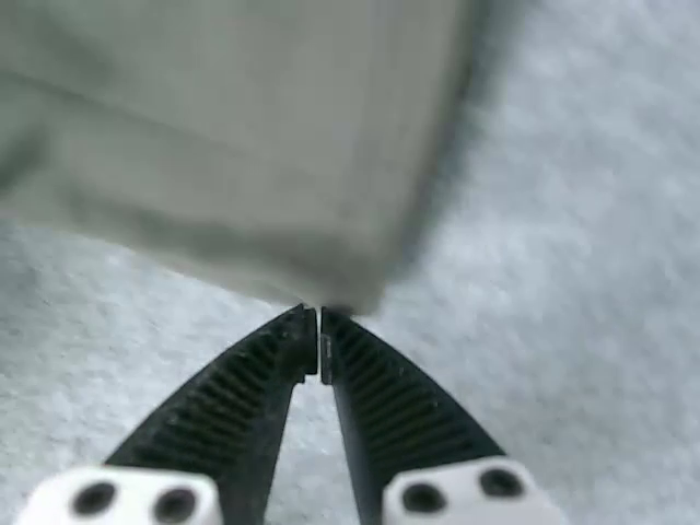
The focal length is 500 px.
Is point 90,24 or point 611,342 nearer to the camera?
point 90,24

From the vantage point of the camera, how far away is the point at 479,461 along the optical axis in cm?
8.1

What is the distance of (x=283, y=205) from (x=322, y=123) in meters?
0.032

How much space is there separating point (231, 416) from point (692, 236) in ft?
0.536

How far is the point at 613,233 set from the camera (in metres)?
0.171

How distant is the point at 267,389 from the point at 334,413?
12.8cm

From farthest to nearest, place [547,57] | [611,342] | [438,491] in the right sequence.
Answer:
1. [611,342]
2. [547,57]
3. [438,491]

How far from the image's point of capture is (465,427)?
90 mm

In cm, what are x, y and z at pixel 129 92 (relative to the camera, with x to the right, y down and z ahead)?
(-6.8, -5.2, 15.9)

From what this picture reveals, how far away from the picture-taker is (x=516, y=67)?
14.8cm

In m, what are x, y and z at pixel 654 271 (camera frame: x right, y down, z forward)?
(0.110, 0.005, 0.177)

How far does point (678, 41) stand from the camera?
141 mm

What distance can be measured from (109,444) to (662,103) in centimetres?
26.3

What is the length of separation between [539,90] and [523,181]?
0.029 metres

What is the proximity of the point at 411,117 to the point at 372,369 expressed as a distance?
0.084 metres

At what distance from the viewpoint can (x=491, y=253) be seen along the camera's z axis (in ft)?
0.586

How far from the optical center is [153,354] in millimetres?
214

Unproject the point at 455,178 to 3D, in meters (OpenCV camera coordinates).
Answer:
(0.037, -0.026, 0.166)

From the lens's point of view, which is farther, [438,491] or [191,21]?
[191,21]

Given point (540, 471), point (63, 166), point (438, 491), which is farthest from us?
point (540, 471)

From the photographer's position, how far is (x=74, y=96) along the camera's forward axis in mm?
160

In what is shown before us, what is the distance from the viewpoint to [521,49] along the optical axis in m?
0.145
